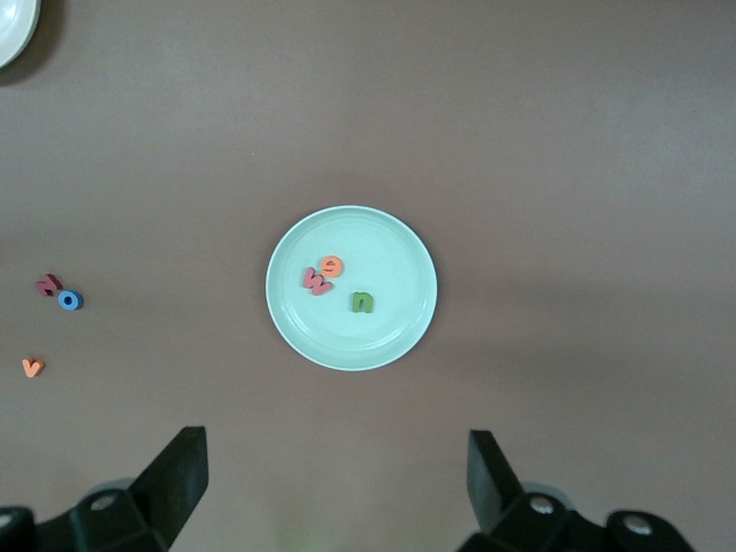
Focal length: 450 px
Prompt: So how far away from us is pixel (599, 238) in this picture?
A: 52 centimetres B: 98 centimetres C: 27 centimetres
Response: A

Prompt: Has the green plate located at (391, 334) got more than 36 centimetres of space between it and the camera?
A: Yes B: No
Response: A

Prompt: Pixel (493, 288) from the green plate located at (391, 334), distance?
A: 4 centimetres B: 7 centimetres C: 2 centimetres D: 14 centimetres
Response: D

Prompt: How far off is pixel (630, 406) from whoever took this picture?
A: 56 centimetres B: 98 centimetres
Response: A

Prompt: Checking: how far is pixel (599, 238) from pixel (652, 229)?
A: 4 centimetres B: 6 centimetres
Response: B

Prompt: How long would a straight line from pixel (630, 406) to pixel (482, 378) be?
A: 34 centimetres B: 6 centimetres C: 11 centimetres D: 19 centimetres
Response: D

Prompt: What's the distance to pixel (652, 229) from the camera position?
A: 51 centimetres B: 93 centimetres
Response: A

